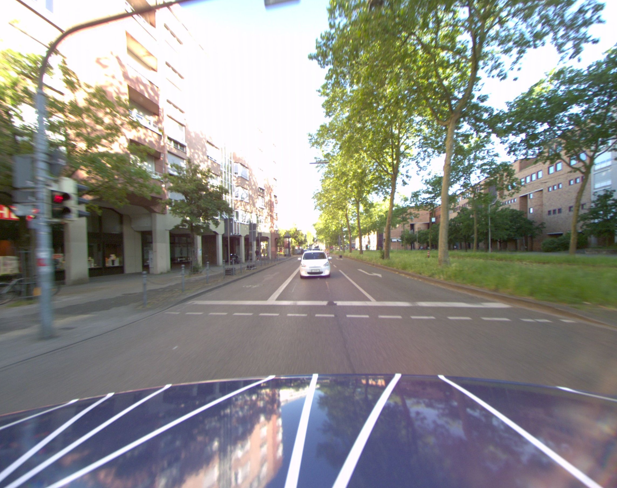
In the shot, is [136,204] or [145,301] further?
[136,204]

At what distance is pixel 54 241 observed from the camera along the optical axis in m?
13.9

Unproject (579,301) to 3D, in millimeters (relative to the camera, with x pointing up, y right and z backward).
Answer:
(-1276, 6047, -5222)

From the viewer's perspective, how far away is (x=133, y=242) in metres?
18.2

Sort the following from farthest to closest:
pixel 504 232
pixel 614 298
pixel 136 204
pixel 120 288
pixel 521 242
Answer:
pixel 521 242, pixel 504 232, pixel 136 204, pixel 120 288, pixel 614 298

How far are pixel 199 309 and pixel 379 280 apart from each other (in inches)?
320

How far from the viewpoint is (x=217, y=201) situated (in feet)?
55.9

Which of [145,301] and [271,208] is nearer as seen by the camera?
[145,301]

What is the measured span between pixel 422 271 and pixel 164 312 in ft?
36.5

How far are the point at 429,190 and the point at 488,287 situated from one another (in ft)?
109

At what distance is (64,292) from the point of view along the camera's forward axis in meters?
10.7

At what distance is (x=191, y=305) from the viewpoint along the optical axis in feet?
27.2

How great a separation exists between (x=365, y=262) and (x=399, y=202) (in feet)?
111

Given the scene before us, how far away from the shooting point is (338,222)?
57.2m

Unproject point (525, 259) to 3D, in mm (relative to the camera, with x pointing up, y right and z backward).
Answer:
(-1143, 16434, -17895)

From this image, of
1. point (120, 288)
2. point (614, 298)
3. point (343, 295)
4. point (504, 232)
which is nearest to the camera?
point (614, 298)

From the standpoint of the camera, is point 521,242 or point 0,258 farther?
point 521,242

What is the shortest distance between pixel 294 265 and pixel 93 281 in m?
15.6

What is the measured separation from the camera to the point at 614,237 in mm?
32569

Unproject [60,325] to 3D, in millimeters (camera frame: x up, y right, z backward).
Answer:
(-1997, -6041, -6118)

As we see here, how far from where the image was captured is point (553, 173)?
4371 cm

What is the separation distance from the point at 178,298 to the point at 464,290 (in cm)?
981

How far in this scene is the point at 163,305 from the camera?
311 inches
